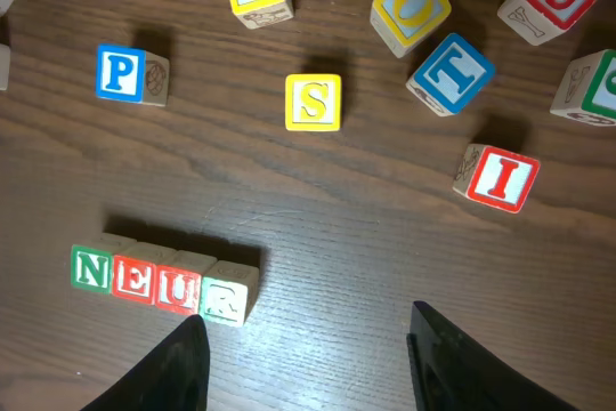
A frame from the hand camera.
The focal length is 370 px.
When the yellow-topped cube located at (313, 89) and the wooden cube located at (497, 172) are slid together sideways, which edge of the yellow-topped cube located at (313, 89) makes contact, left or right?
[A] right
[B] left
A
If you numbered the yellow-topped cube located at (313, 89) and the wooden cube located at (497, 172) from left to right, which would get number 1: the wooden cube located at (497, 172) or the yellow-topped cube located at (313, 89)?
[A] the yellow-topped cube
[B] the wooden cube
A
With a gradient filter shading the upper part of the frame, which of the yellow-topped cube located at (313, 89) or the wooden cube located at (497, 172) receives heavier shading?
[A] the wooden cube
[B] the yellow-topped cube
B
